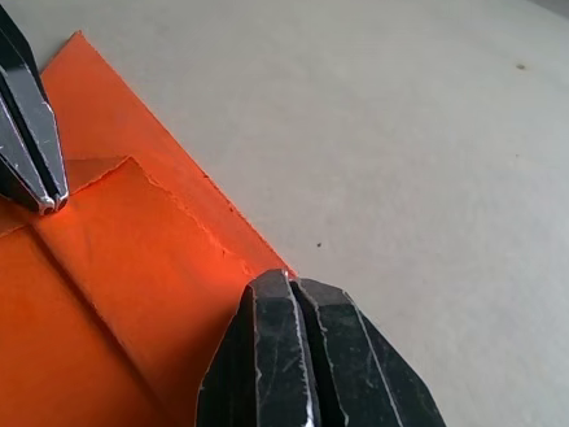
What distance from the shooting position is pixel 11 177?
0.11 m

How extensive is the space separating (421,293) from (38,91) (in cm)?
10.2

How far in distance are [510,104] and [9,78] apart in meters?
0.15

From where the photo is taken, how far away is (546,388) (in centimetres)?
10.1

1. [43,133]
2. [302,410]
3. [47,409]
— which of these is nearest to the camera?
[302,410]

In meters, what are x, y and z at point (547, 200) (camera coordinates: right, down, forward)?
(0.071, -0.003, 0.140)

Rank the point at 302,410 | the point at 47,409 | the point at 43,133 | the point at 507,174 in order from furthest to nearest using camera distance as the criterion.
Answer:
the point at 507,174, the point at 43,133, the point at 47,409, the point at 302,410

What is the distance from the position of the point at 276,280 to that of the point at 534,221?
8.0cm

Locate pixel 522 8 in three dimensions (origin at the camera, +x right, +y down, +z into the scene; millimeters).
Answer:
(101, -87, 221)

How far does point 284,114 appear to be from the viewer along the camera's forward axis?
15.2cm

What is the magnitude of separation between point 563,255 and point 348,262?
54 millimetres

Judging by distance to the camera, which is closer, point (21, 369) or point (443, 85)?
point (21, 369)

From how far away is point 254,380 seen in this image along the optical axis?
6.3cm

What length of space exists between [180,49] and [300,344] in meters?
0.13

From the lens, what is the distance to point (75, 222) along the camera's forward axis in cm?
11.3

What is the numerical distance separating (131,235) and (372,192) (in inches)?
2.45

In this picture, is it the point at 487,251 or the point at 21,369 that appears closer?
the point at 21,369

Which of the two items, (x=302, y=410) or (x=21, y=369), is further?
(x=21, y=369)

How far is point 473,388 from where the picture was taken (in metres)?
0.10

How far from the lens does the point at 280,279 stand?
0.09m

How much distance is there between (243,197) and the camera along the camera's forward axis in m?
0.13

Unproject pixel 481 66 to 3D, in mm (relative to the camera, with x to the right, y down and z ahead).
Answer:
(69, -52, 184)

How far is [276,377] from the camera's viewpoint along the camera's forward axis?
0.06 meters
